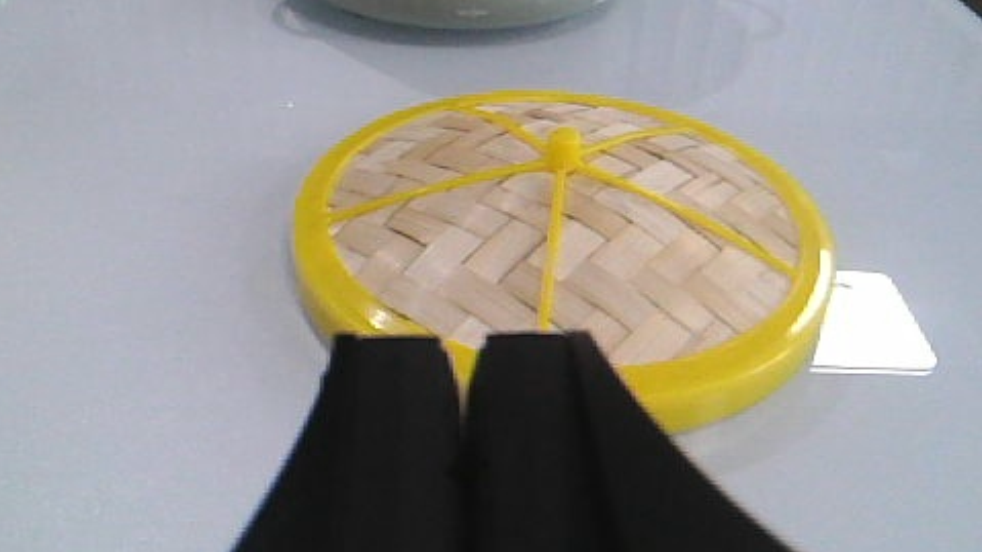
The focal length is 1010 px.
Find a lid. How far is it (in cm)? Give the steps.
Location: (564, 234)
Endpoints: (304, 182), (828, 309)
Apparent span = √((828 - 304)² + (309 - 182)²) = 539 px
Real span ≈ 21.5 cm
Depth = focal length × real span / apparent span = 1010 × 21.5 / 539 = 40.3 cm
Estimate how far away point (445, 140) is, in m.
0.446
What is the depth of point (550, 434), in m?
0.096
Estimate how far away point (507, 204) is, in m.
0.395
